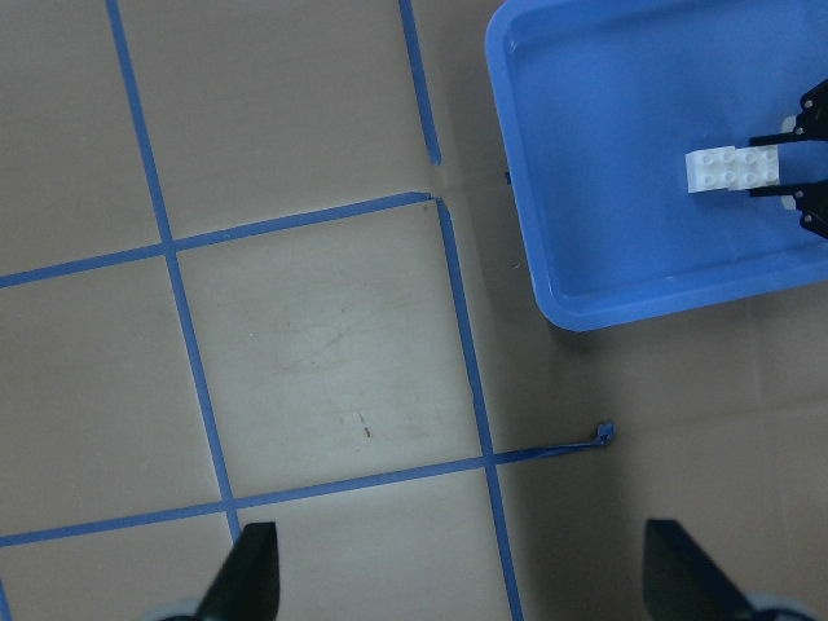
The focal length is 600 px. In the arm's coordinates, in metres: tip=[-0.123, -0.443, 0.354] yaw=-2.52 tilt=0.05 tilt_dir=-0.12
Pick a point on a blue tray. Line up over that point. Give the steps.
Blue tray: pixel (613, 87)
Spot straight below the gripper: (450, 345)
Gap right in the image ≈ 0.136 m
Gap up in the image ≈ 0.212 m
Image right, in the arm's axes = (cos(yaw), sin(yaw)) = (cos(-2.52), sin(-2.52)) = (-0.813, -0.582)
Image up, in the arm's axes = (-sin(yaw), cos(yaw)) = (0.582, -0.813)
Move = gap right * image right + gap up * image up = 0.136 * (-0.813, -0.582) + 0.212 * (0.582, -0.813) = (0.013, -0.252) m
Target = tip + move = (-0.123, -0.443) + (0.013, -0.252) = (-0.110, -0.695) m
Length of the move = sqrt(0.013^2 + (-0.252)^2) = 0.252 m
Lined up already (within 0.02 m)? 0.252 >= 0.02, so no
